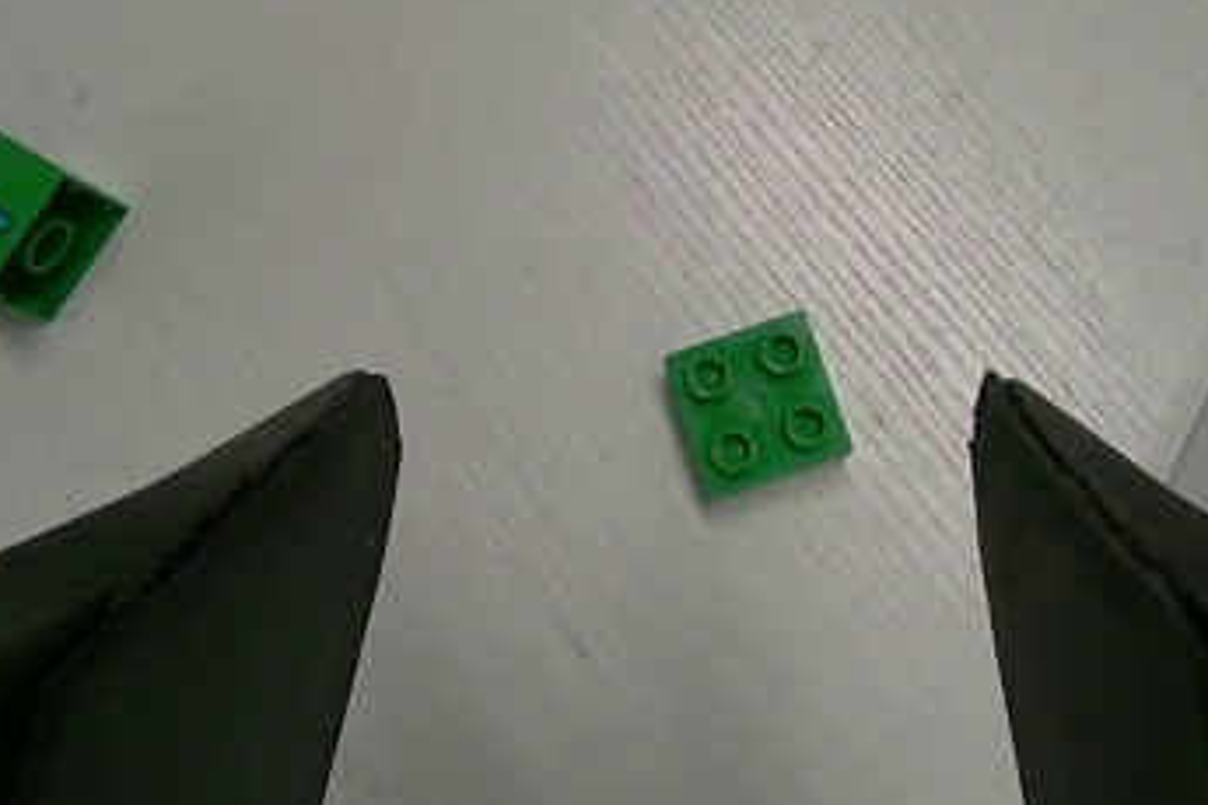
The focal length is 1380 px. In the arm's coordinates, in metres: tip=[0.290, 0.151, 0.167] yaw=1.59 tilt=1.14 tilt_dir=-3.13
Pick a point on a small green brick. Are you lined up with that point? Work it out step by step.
Small green brick: pixel (751, 393)
Going straight down, the gripper lands at: (706, 511)
Gap right in the image: about 0.009 m
Gap up in the image: about 0.023 m
Image right, in the arm's axes = (cos(yaw), sin(yaw)) = (cos(1.59), sin(1.59)) = (-0.019, 1.000)
Image up, in the arm's axes = (-sin(yaw), cos(yaw)) = (-1.000, -0.019)
Move = gap right * image right + gap up * image up = 0.009 * (-0.019, 1.000) + 0.023 * (-1.000, -0.019) = (-0.023, 0.009) m
Target = tip + move = (0.290, 0.151) + (-0.023, 0.009) = (0.267, 0.160) m
Distance to move = sqrt((-0.023)^2 + 0.009^2) = 0.025 m
Lined up (within 0.02 m)? 0.025 >= 0.02, so no
